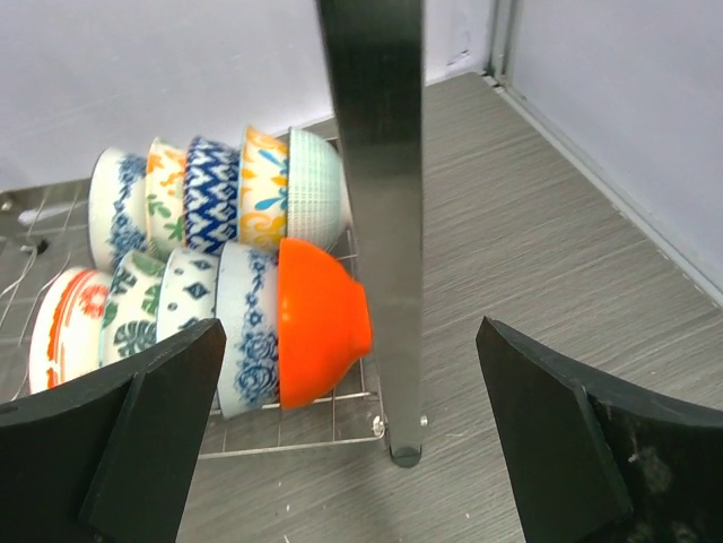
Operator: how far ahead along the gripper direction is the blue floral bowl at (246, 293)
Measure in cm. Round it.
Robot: 7
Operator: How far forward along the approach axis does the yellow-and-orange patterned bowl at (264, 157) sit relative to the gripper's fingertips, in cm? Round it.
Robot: 19
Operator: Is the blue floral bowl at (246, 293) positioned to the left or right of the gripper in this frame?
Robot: left
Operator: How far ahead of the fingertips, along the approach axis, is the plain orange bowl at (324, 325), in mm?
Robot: 64
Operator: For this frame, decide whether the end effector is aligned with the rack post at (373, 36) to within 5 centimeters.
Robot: no
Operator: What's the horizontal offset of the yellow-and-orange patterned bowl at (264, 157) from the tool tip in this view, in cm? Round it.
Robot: 6 to the left
